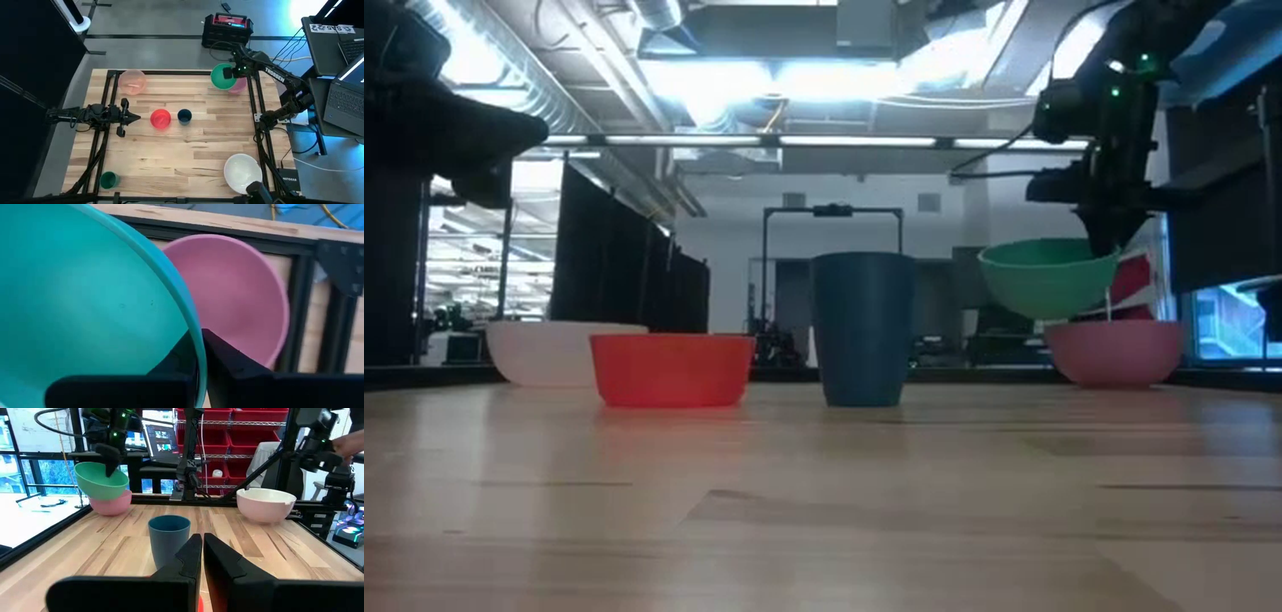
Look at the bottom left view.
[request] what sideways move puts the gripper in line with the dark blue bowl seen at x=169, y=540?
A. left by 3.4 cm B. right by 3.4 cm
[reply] A.
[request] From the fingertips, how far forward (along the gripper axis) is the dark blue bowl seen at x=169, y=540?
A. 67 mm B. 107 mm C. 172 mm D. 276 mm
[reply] C.
